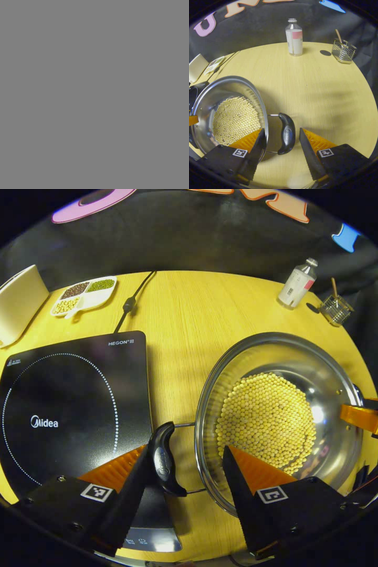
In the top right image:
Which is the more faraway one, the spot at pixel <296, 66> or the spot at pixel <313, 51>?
The spot at pixel <313, 51>
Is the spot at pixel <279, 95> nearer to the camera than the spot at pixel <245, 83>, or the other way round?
The spot at pixel <245, 83>
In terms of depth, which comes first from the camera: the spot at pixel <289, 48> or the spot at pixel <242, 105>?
The spot at pixel <242, 105>
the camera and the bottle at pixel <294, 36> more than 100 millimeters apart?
Yep
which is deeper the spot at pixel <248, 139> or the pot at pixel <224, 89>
The pot at pixel <224, 89>
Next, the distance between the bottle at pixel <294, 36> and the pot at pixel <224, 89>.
About 307 millimeters
